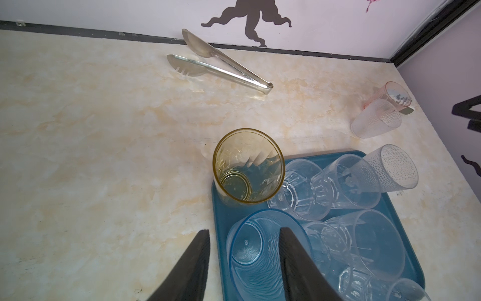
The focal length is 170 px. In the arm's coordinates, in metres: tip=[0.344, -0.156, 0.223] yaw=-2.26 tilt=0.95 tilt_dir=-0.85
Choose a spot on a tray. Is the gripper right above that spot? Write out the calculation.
Tray: at (228, 215)
Where the gripper would land: (214, 236)
Error right in the picture ≈ 0.020 m
Error up in the picture ≈ 0.029 m
Picture right, in the arm's axes = (cos(yaw), sin(yaw)) = (cos(-2.26), sin(-2.26)) = (-0.636, -0.772)
Picture up, in the arm's axes = (-sin(yaw), cos(yaw)) = (0.772, -0.636)
Move = error right × picture right + error up × picture up = 0.020 × (-0.636, -0.772) + 0.029 × (0.772, -0.636) = (0.010, -0.034) m
New position = tip + move = (0.344, -0.156) + (0.010, -0.034) = (0.354, -0.190) m
Length of the move = √(0.010² + (-0.034)²) = 0.035 m
Lined up (within 0.02 m)? 0.035 ≥ 0.02, so no
